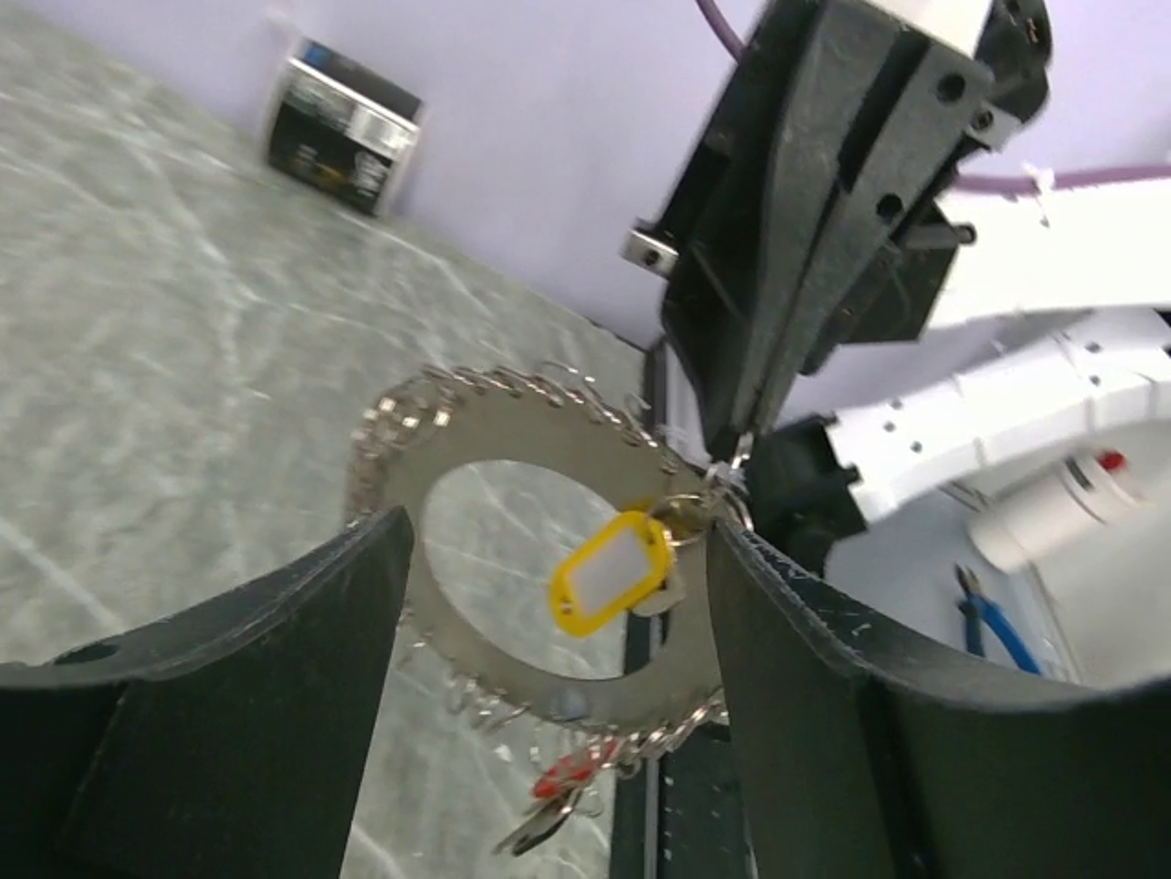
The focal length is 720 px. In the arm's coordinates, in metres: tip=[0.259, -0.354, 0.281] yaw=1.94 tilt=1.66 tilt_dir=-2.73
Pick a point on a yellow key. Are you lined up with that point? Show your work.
Yellow key: pixel (619, 566)
Going straight down, the gripper lands at: (283, 854)
Offset right in the image: about 0.032 m
Offset up in the image: about 0.018 m
Image right, in the arm's axes = (cos(yaw), sin(yaw)) = (cos(1.94), sin(1.94)) = (-0.361, 0.933)
Image up, in the arm's axes = (-sin(yaw), cos(yaw)) = (-0.933, -0.361)
Move = offset right * image right + offset up * image up = 0.032 * (-0.361, 0.933) + 0.018 * (-0.933, -0.361) = (-0.028, 0.023) m
Target = tip + move = (0.259, -0.354) + (-0.028, 0.023) = (0.231, -0.331) m
Distance to move = sqrt((-0.028)^2 + 0.023^2) = 0.036 m
Lined up (within 0.02 m)? 0.036 >= 0.02, so no
